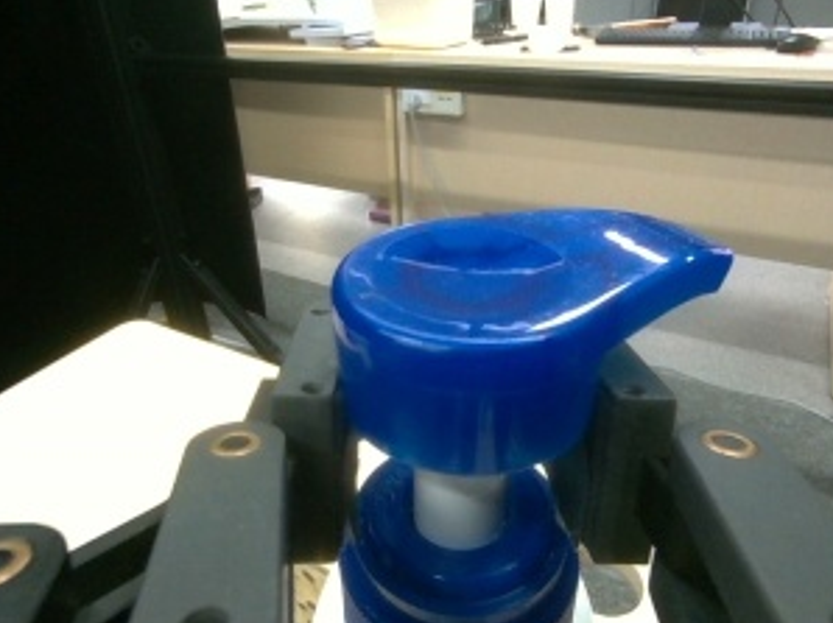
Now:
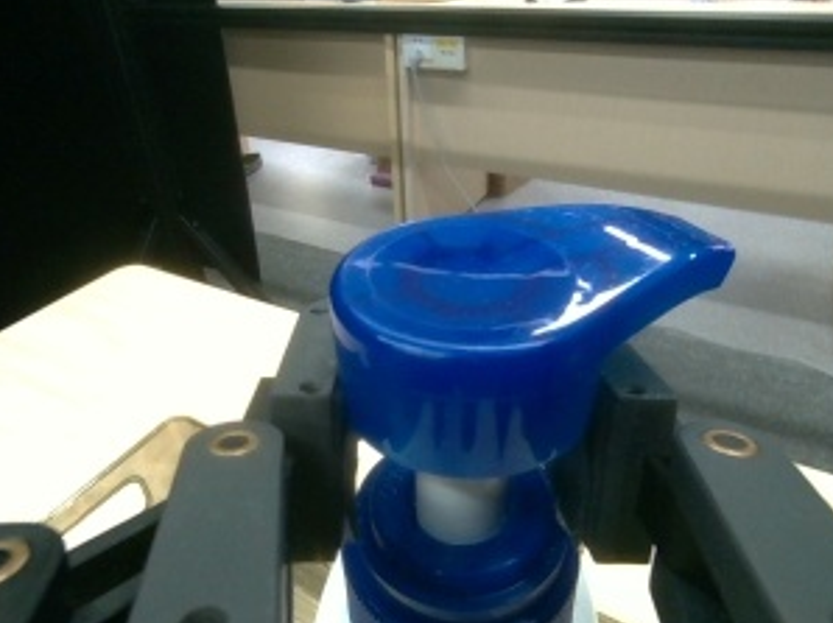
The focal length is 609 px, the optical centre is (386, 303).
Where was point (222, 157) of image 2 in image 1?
[227, 193]
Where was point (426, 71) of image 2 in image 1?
[424, 115]
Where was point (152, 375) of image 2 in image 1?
[157, 436]
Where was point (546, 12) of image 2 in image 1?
[541, 64]
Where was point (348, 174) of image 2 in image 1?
[348, 210]
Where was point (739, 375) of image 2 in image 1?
[733, 416]
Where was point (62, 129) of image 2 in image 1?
[70, 172]
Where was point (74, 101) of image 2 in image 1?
[81, 145]
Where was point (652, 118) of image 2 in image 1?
[644, 164]
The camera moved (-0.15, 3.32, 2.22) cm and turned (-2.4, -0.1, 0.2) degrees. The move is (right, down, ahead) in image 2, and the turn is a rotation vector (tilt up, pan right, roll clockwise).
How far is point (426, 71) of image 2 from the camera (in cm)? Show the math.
Same point in image 1: (424, 115)
Lens distortion: small
Without the rotation = (424, 115) rotated by (2.4, 0.1, -0.2) degrees = (425, 87)
Parallax in y = 87 - 71 = 16 px
Pixels from centre = 87 - 303 = -216 px
Depth = (focal length · move down - pixels from centre · move ahead) / parallax = (609 · 3.32 - (-216) · 2.22) / 16 = (2021.88 - (-479.52)) / 16 = 2501.4 / 16 = 156.3 cm
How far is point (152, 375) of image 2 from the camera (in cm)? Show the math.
Same point in image 1: (157, 436)
Lens distortion: small
Without the rotation = (157, 436) rotated by (2.4, 0.1, -0.2) degrees = (161, 410)
Parallax in y = 410 - 375 = 35 px
Pixels from centre = 410 - 303 = 107 px
Depth = (focal length · move down - pixels from centre · move ahead) / parallax = (609 · 3.32 - 107 · 2.22) / 35 = (2021.88 - 237.54) / 35 = 1784.34 / 35 = 51.0 cm
